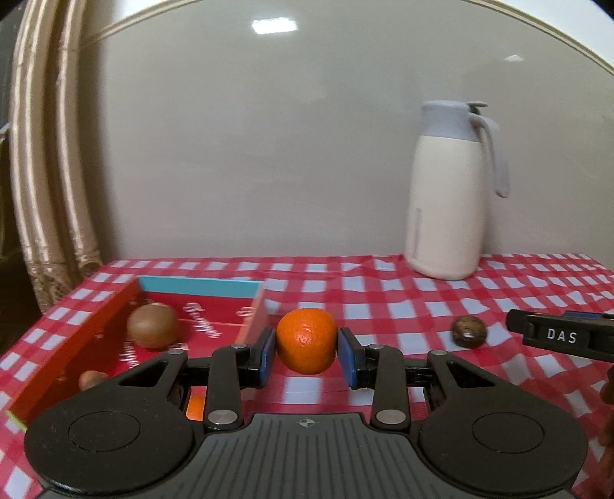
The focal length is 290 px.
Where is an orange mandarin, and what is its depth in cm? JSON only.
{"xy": [306, 339], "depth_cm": 14.0}
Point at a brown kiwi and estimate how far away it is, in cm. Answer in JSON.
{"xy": [152, 325], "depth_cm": 25.8}
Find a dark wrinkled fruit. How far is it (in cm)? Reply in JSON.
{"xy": [469, 332], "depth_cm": 25.8}
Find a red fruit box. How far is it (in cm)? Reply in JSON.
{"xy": [111, 318], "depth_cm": 25.6}
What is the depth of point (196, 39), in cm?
38.5
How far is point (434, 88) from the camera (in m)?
0.403
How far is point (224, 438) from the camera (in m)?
0.053
